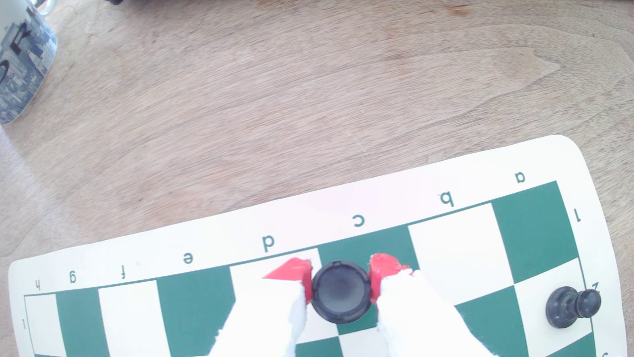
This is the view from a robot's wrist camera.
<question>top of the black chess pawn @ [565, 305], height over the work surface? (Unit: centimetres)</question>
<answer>3.1 centimetres</answer>
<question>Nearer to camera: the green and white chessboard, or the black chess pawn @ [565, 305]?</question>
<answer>the black chess pawn</answer>
